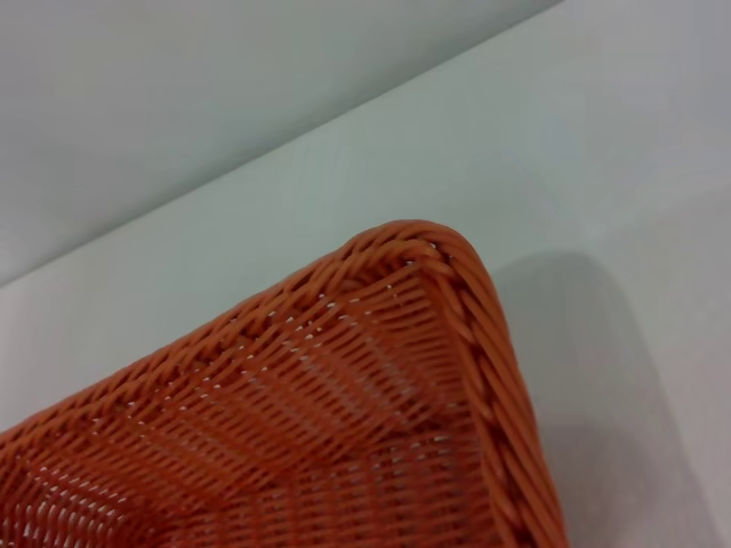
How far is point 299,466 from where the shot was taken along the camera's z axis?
1.036 feet

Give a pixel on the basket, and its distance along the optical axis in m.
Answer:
(344, 424), 0.299 m

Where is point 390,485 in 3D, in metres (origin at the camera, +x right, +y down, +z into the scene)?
(0.007, 0.087, 0.289)

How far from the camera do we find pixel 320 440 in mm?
306

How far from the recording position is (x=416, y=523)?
0.273 m

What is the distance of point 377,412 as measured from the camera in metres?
0.294

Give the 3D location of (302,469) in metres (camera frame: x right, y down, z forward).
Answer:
(-0.032, 0.089, 0.316)

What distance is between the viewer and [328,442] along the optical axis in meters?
0.307

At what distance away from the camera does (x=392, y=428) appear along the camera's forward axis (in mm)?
297

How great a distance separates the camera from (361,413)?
0.967 ft

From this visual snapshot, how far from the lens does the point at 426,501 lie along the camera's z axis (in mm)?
275
